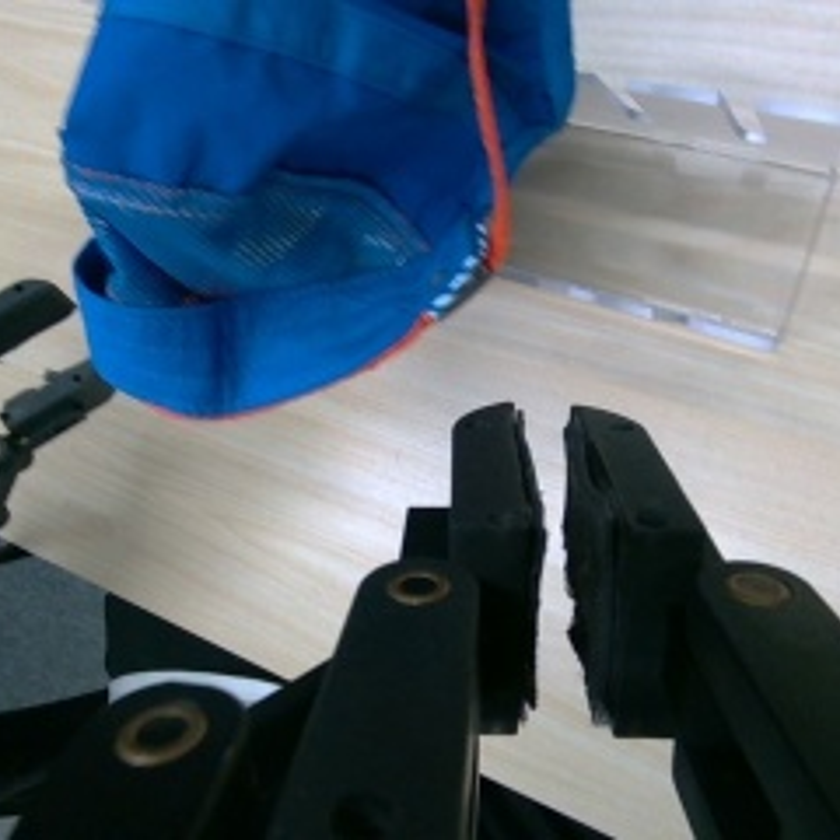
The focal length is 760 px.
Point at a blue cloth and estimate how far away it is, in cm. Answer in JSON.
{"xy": [278, 176], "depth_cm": 17.2}
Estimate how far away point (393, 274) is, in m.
0.209
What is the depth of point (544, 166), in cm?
30.3
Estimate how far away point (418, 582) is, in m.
0.071
